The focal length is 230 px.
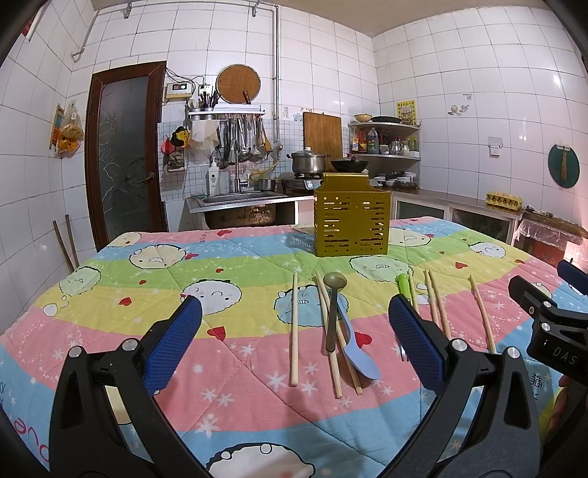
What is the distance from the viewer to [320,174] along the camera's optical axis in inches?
63.38

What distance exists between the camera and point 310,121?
1872mm

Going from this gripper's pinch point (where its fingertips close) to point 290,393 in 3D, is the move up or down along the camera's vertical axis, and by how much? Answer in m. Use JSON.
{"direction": "down", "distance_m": 0.098}

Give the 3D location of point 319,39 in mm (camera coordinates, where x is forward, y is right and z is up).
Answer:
(1686, 262, 2006)

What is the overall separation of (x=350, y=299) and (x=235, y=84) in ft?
5.958

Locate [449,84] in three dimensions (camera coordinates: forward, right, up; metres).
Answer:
(1.412, 1.474, 1.423)

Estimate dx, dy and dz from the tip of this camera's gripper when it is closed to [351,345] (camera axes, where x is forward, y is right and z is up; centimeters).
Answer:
(6.4, 5.6, -7.2)

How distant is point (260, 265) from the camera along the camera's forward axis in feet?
1.345

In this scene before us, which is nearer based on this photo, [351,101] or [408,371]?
[408,371]

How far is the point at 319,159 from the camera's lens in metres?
1.562

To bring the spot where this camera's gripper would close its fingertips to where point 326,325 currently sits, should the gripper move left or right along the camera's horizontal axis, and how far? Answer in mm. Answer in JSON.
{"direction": "right", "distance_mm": 37}

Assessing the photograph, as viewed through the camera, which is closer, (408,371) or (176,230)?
(408,371)

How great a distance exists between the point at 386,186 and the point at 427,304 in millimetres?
1948

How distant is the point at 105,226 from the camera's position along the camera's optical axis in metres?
1.294

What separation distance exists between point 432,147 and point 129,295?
7.956ft

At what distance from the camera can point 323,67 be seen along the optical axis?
70.96 inches

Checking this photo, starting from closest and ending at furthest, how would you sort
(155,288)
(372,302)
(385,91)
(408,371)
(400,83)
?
(408,371), (372,302), (155,288), (400,83), (385,91)

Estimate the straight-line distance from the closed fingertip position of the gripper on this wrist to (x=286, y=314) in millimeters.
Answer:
155

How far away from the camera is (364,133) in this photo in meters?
2.091

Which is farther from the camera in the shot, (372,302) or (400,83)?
(400,83)

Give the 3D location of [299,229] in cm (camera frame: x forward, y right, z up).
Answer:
(59.2, 1.5, 1.1)

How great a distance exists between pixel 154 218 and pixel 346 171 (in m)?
1.535

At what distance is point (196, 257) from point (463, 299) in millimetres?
488

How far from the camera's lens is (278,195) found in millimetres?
1418

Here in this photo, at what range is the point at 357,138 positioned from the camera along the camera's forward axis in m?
2.112

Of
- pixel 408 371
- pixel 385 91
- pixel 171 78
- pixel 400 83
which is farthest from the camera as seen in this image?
pixel 385 91

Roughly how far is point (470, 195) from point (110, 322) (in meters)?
2.326
